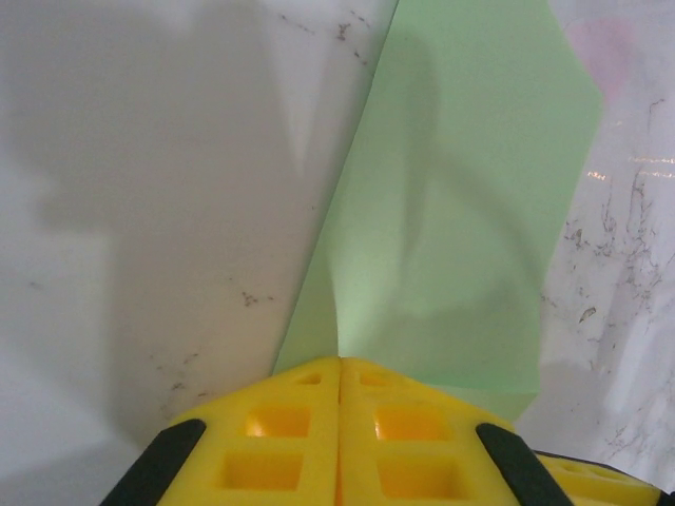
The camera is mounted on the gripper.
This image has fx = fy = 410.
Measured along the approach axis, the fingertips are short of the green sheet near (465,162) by 3 centimetres.
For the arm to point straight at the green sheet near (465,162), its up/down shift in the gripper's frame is 4 centimetres up.
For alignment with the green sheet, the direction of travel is right.
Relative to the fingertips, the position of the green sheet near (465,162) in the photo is higher.
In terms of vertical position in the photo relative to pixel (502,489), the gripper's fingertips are further up.
